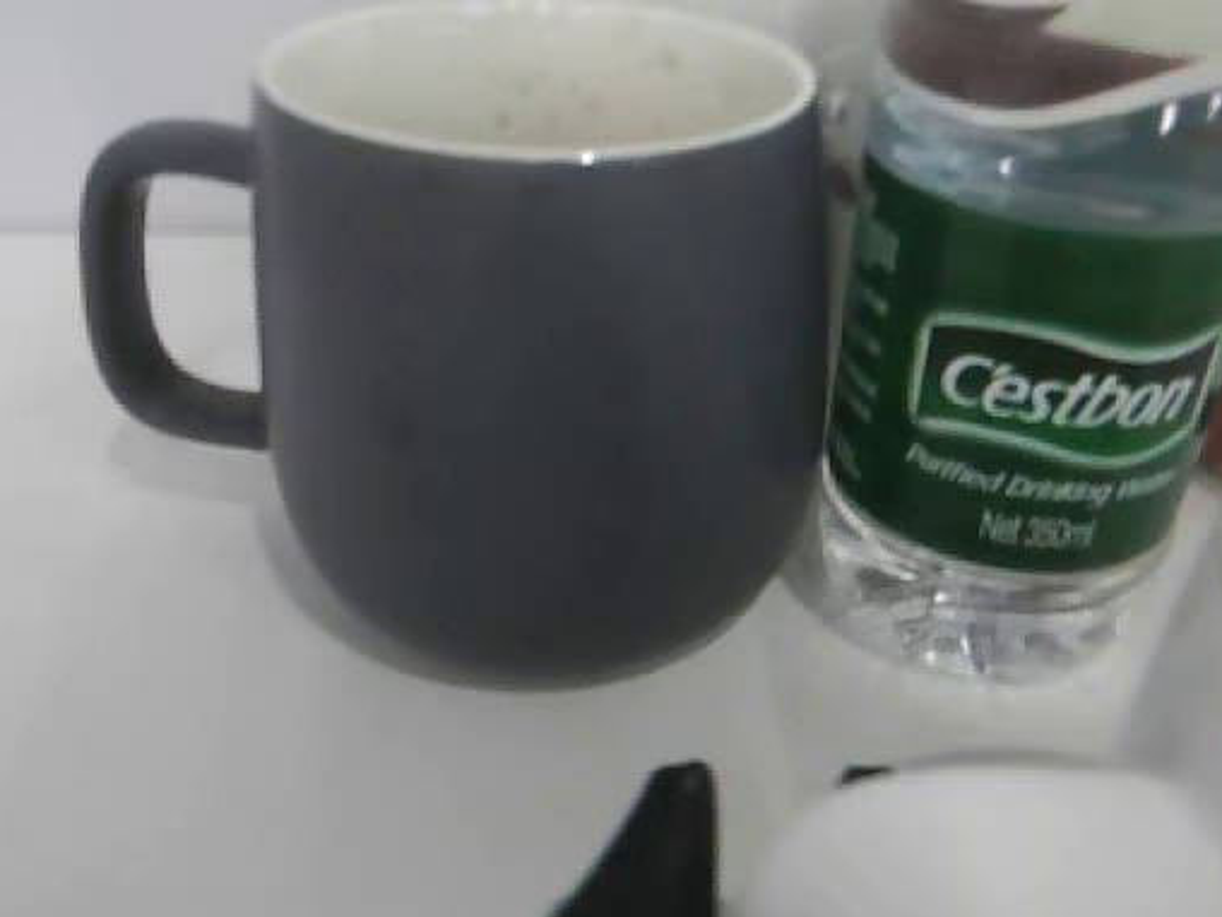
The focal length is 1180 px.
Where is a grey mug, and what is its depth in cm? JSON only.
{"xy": [542, 335], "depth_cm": 14.6}
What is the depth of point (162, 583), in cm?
20.0
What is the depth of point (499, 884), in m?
0.16
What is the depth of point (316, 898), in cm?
15.2
